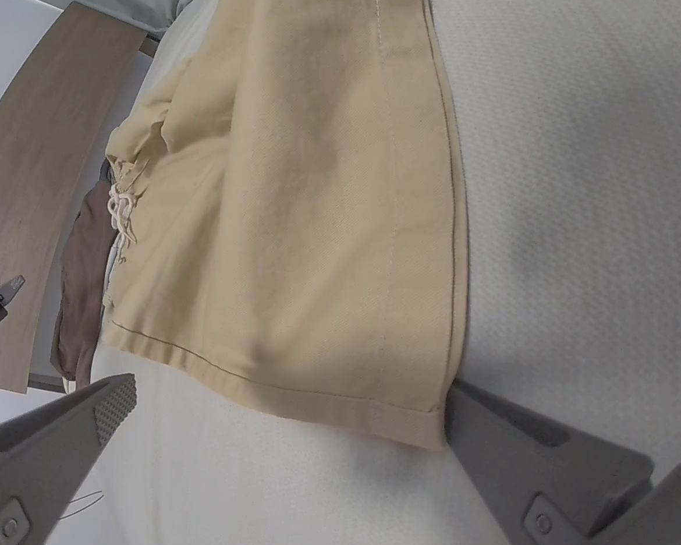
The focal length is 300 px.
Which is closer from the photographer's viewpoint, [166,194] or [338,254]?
[338,254]

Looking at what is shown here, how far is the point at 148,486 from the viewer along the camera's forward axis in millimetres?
175

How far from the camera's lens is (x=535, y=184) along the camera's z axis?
0.236 feet

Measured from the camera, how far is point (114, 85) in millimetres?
800

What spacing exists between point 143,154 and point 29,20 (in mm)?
1335

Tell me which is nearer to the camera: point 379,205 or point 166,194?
point 379,205

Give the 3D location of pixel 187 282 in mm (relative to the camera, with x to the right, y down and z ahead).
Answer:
(-89, 8, 162)

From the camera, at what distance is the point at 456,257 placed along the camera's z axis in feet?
0.277

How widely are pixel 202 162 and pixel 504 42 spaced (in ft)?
0.677

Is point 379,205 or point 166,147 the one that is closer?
point 379,205

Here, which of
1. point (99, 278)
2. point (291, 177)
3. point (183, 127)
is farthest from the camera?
point (99, 278)

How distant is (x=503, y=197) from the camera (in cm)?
7.7

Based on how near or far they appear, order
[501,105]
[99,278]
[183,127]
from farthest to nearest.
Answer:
[99,278], [183,127], [501,105]

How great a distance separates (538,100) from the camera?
71 millimetres

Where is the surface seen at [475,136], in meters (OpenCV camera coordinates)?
(0.042, -0.039, 0.083)

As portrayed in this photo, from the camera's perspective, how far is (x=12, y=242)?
1.828 feet

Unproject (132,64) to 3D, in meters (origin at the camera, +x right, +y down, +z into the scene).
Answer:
(-0.818, -0.839, 0.845)

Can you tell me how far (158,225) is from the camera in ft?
0.840

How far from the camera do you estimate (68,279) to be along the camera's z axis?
16.08 inches

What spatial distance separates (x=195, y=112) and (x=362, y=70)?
0.148 metres

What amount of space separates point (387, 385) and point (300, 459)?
47 millimetres

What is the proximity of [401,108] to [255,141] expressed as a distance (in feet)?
0.176

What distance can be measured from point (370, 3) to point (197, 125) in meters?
0.162
